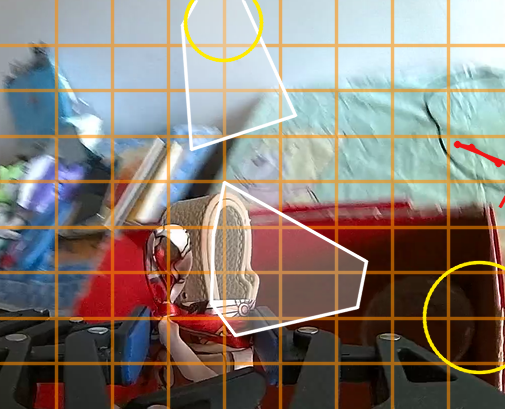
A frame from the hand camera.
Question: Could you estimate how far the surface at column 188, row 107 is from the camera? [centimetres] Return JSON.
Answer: {"value_cm": 67.6}

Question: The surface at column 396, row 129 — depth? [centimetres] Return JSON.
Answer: {"value_cm": 42.6}

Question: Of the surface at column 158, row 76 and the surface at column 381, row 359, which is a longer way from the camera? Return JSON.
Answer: {"value": "surface at column 158, row 76"}

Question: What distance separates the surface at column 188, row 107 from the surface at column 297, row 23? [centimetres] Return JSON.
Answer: {"value_cm": 27.0}

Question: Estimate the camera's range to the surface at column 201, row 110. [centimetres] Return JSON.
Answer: {"value_cm": 67.2}

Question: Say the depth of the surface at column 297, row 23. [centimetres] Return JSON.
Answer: {"value_cm": 50.0}

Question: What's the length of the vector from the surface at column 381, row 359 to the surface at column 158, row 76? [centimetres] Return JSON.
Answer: {"value_cm": 65.6}

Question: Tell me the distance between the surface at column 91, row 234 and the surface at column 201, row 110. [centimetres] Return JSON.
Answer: {"value_cm": 30.6}

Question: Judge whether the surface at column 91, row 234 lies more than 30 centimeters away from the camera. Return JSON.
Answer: {"value": true}

